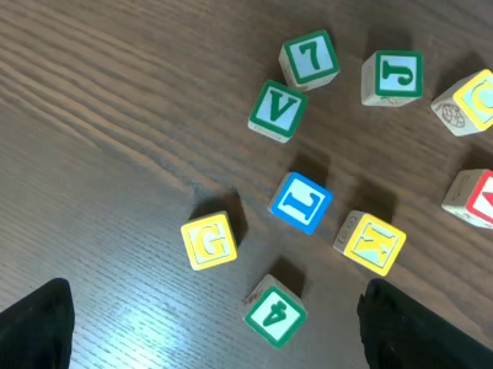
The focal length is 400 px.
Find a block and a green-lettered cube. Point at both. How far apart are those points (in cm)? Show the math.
Block: pixel (476, 101), depth ≈ 24.9 cm
Green-lettered cube: pixel (391, 70), depth ≈ 25.4 cm
Difference in the image plane ≈ 5.6 cm
Depth difference = 25.4 - 24.9 = 0.5 cm
Distance = √(difference in the image plane² + depth difference²) = √(5.6² + 0.5²) = 5.6 cm
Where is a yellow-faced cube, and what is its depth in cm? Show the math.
Pixel: (208, 239)
Edges: (202, 218), (216, 265)
Span in pixels = √((216 - 202)² + (265 - 218)²) = 49 px
Physical span ≈ 3.1 cm
Depth = focal length · physical span / span in pixels = 400 · 3.1 / 49 = 25.3 cm
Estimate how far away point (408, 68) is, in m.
0.25
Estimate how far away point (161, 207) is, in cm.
28.9
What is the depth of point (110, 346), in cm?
28.5
